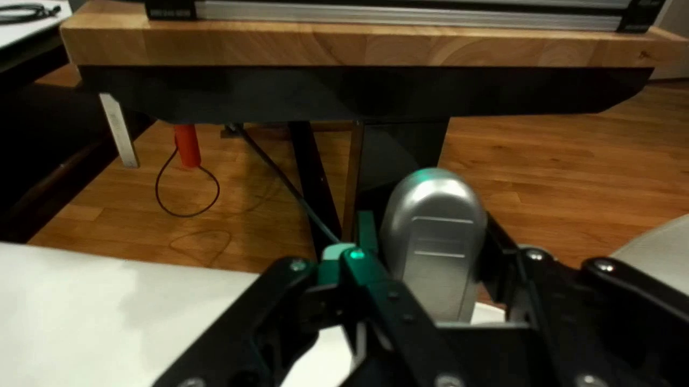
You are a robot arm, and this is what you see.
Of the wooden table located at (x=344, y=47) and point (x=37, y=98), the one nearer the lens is the wooden table located at (x=344, y=47).
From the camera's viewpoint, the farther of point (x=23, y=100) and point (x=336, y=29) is point (x=23, y=100).
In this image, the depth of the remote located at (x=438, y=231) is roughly one hundred forty-three millimetres.
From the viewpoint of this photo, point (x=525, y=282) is one hundred four millimetres away.
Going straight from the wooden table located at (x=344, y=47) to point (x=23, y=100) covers one thousand six hundred twelve millimetres.
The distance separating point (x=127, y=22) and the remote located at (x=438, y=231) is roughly three hundred nine millimetres.
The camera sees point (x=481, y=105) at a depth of four hundred twenty-six millimetres.
